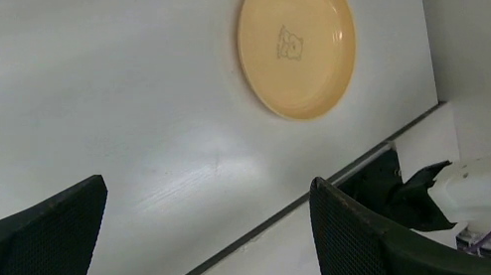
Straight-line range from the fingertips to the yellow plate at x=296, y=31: 15.9 in.
